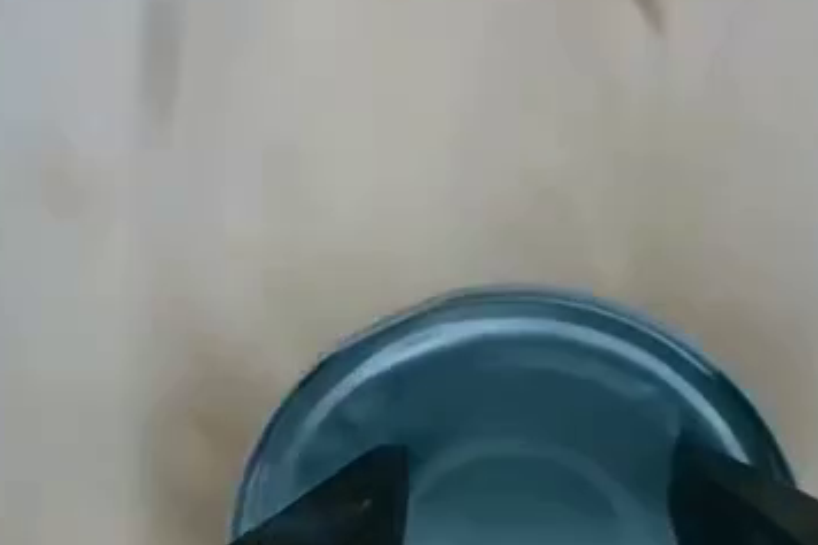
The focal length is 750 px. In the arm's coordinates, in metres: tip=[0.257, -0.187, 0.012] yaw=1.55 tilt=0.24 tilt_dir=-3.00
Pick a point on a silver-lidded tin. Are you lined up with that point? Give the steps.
Silver-lidded tin: pixel (502, 378)
Spot straight below the gripper: (518, 468)
Gap right in the picture ~ -0.002 m
Gap up in the picture ~ 0.014 m
Picture right, in the arm's axes = (cos(yaw), sin(yaw)) = (cos(1.55), sin(1.55)) = (0.021, 1.000)
Picture up, in the arm's axes = (-sin(yaw), cos(yaw)) = (-1.000, 0.021)
Move = gap right * picture right + gap up * picture up = -0.002 * (0.021, 1.000) + 0.014 * (-1.000, 0.021) = (-0.014, -0.002) m
New position = tip + move = (0.257, -0.187) + (-0.014, -0.002) = (0.243, -0.189) m
Distance to move = sqrt((-0.014)**2 + (-0.002)**2) = 0.014 m
Lined up (within 0.02 m)? 0.014 < 0.02, so yes
